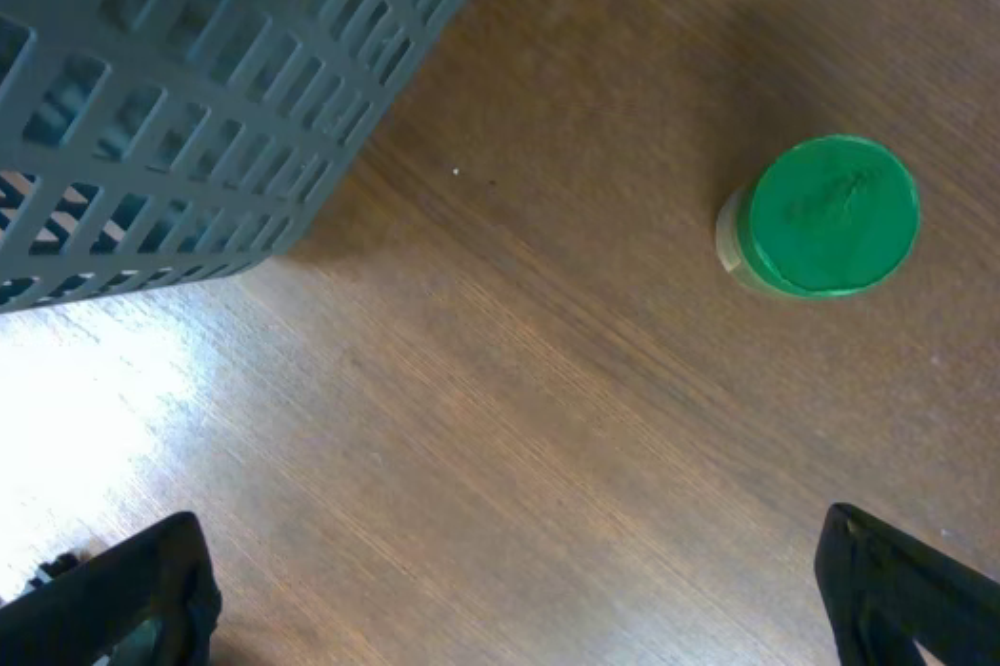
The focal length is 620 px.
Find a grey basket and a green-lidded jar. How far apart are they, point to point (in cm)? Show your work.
Grey basket: at (141, 122), depth ≈ 18.3 cm
Green-lidded jar: at (818, 227), depth ≈ 25.2 cm
Difference across the image ≈ 23.6 cm
Depth difference = 25.2 - 18.3 = 6.9 cm
Distance = sqrt(difference across the image^2 + depth difference^2) = sqrt(23.6^2 + 6.9^2) = 24.6 cm
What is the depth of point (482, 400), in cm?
36.4
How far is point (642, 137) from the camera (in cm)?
34.5
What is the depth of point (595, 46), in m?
0.35
